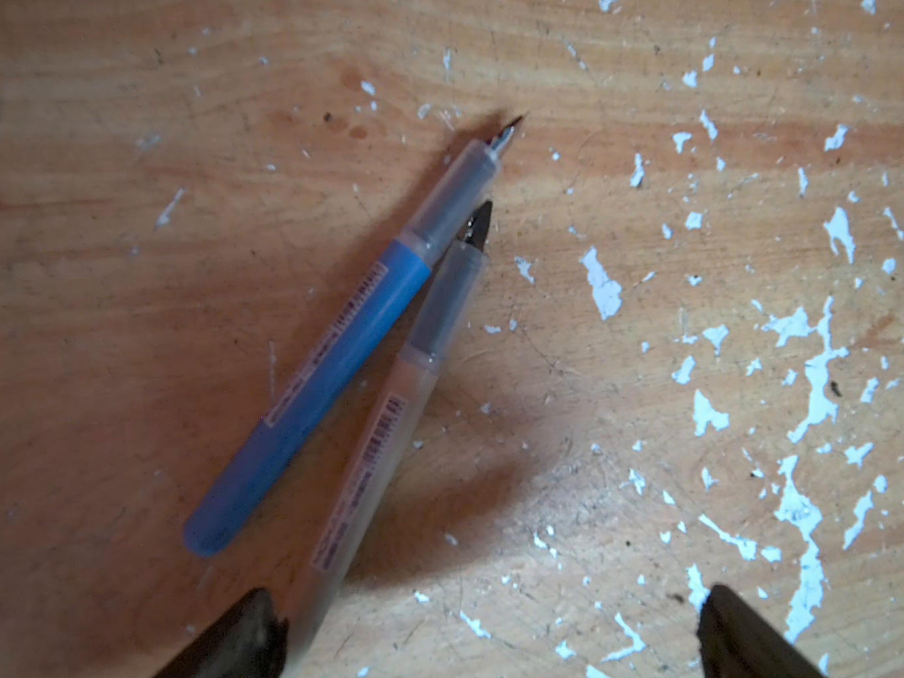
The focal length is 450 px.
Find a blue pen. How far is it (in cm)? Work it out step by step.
Location: (400, 272)
Endpoints: (194, 552), (508, 124)
Apparent span = √((508 − 194)² + (552 − 124)²) = 531 px
Physical span ≈ 11.8 cm
Distance from the camera = focal length × physical span ÷ apparent span = 450 × 11.8 ÷ 531 = 10.0 cm
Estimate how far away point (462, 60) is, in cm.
11.6
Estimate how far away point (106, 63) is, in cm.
9.5
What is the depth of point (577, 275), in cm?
13.0
